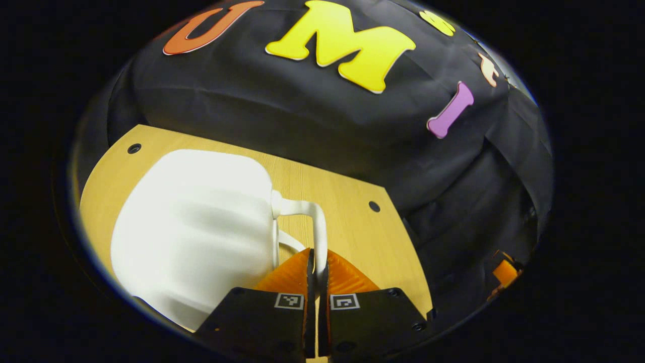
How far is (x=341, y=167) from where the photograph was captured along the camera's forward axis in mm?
551

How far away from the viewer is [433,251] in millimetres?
708

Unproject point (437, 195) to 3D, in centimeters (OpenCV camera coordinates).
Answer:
(59.9, 7.4, 67.2)

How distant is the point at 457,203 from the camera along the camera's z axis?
565mm

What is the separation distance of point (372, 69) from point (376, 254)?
0.580 m

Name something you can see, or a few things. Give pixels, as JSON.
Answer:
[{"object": "suitcase lid", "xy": [194, 227]}]

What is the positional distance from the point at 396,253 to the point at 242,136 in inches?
25.10

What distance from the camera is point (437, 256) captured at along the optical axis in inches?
26.85

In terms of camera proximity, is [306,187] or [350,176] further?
[350,176]

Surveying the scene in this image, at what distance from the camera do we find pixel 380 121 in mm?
414

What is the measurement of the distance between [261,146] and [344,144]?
254 millimetres

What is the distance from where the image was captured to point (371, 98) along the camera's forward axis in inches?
14.16

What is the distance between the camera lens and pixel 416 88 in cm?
32.8

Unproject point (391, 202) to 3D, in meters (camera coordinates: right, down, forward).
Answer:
(0.299, 0.096, 0.639)

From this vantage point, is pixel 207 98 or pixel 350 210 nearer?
pixel 207 98

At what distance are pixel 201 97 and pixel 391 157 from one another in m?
0.651

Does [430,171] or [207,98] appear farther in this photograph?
[430,171]

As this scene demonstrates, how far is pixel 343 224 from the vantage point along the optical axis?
1.456 feet
